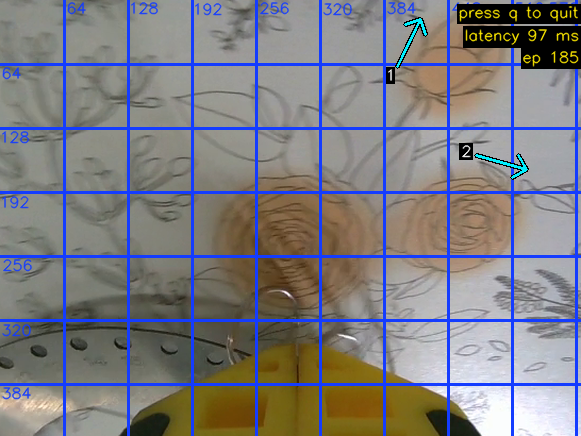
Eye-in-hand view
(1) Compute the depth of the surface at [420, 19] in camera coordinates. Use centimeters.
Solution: 8.2 centimetres
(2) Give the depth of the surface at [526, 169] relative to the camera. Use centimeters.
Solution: 9.5 centimetres
